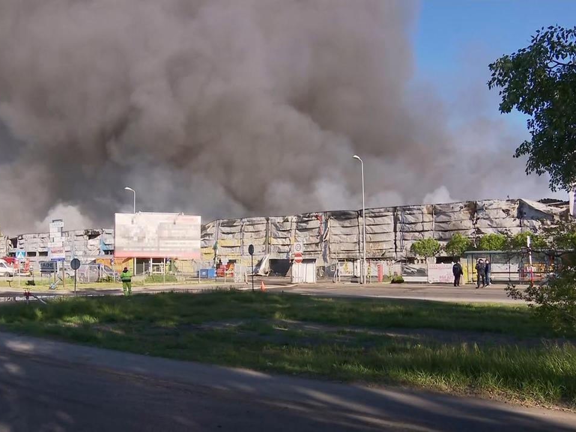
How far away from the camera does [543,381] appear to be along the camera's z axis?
646 centimetres

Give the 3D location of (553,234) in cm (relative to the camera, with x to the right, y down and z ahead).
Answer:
(327, 23, 697)

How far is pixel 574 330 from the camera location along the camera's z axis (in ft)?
24.2

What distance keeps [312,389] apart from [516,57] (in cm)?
488

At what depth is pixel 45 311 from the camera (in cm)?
1487

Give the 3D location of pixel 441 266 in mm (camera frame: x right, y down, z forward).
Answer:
(10133, 3349, 37232)

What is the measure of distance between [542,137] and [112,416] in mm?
6229

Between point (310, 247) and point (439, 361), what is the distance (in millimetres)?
51244

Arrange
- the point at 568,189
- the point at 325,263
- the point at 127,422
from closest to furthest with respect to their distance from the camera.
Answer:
the point at 127,422 → the point at 568,189 → the point at 325,263

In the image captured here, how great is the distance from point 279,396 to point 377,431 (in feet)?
5.39

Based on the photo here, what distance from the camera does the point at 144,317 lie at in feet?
49.6

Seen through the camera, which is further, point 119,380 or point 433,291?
point 433,291

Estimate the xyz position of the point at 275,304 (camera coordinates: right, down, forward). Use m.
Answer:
(-0.42, 3.03, 18.93)

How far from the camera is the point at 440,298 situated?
2267 cm

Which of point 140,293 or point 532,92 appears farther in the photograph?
point 140,293

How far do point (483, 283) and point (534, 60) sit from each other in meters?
27.2

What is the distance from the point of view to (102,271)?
4490 centimetres

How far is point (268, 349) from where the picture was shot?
32.0 feet

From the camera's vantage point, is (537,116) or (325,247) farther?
(325,247)

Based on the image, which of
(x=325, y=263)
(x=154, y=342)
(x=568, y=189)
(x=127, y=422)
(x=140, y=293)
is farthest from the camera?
(x=325, y=263)

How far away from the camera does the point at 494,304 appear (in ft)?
61.2

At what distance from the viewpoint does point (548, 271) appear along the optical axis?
698 cm

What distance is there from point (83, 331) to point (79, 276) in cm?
3590
